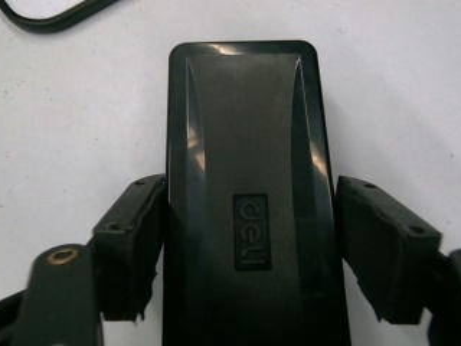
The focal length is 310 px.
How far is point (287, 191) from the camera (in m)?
0.080
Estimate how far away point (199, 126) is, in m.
0.084
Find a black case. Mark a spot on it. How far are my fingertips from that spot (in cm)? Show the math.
Where the fingertips would meet: at (242, 196), depth ≈ 11.2 cm
Black case: at (254, 283), depth ≈ 7.5 cm
Forward = object depth - fingertip depth = 7.5 - 11.2 = -3.7 cm
Right of the fingertips ≈ 0.0 cm
Down from the fingertips ≈ 1.8 cm
Straight-line distance = sqrt(forward^2 + right^2 + down^2) = sqrt((-3.7)^2 + 0.0^2 + 1.8^2) = 4.1 cm
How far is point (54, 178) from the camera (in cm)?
11.9
